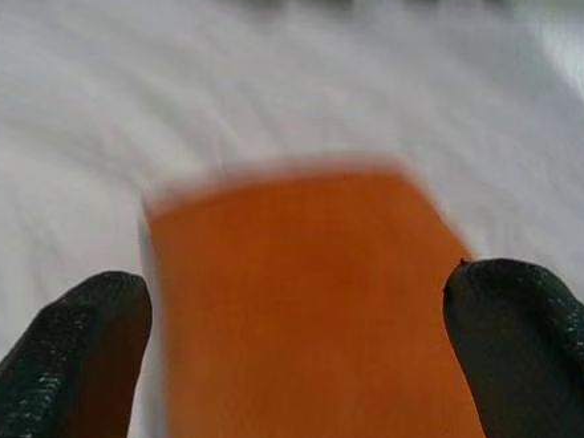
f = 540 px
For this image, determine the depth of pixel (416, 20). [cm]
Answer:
80.4 centimeters from the camera.
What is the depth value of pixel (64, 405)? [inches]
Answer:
It's about 2.3 inches away.
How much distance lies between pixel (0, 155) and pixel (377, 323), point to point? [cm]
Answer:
Close to 36.9 centimeters.
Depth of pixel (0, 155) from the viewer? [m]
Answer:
0.461 meters from the camera.
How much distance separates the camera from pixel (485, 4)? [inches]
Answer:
Around 34.2 inches.
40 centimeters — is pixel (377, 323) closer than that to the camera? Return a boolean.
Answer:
True
